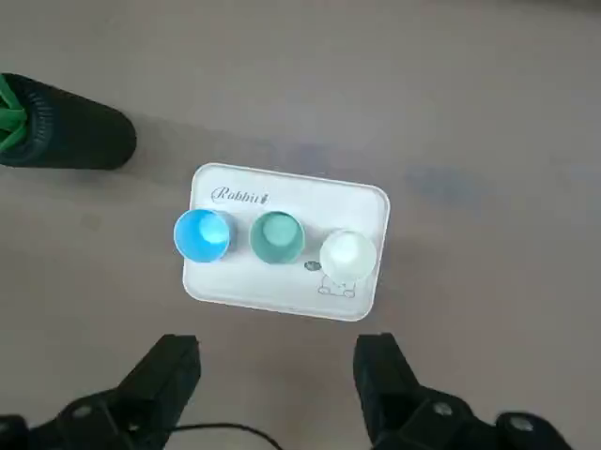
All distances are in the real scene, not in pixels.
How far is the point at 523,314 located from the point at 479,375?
0.416ft

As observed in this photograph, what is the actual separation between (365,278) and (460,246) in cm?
16.0

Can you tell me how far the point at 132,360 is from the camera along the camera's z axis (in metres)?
0.610

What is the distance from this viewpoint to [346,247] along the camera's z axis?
22.79 inches

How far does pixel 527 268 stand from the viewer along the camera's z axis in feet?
1.919

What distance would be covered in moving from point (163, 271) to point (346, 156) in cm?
34.6

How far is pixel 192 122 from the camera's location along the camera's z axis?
554mm

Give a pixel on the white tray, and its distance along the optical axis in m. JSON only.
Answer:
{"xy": [282, 192], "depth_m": 0.567}

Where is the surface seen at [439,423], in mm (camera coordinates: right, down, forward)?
(33, 47, 87)

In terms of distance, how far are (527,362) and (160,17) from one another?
80.3cm

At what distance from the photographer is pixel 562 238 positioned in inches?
22.74

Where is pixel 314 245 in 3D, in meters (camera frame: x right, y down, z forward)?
(0.017, 0.026, 0.580)

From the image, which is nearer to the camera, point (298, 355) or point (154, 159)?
point (154, 159)

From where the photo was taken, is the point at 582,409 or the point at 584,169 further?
the point at 582,409

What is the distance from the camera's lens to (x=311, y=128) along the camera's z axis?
554mm

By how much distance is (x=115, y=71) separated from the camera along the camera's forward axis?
1.781 feet

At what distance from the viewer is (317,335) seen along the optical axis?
0.603 m
